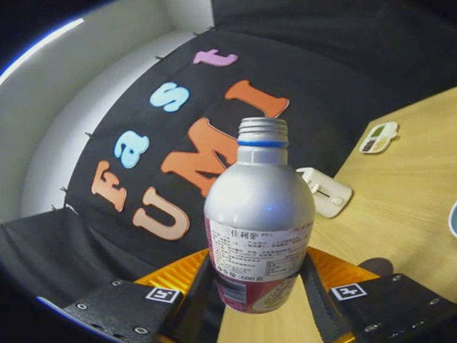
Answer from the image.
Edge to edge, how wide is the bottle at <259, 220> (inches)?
2.4 in
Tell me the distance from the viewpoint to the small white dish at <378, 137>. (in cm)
50.5 cm
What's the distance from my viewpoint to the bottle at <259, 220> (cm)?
9.2 cm
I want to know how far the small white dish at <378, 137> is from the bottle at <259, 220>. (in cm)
59.2 cm
